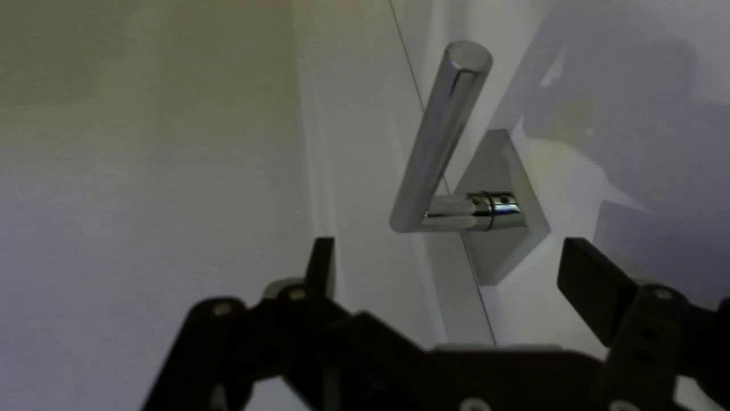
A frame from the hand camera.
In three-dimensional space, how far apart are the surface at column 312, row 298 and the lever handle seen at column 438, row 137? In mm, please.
It's about 87 mm.

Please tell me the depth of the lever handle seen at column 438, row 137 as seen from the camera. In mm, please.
Roughly 167 mm from the viewpoint.

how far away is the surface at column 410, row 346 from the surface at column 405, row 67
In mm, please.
Around 339 mm, point to point.

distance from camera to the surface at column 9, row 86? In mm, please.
It's about 499 mm away.

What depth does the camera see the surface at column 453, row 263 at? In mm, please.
I'd estimate 317 mm.

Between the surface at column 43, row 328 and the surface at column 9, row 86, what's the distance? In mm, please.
I get 315 mm.

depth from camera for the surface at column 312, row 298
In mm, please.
About 113 mm.

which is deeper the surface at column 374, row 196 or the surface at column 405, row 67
The farther one is the surface at column 405, row 67.

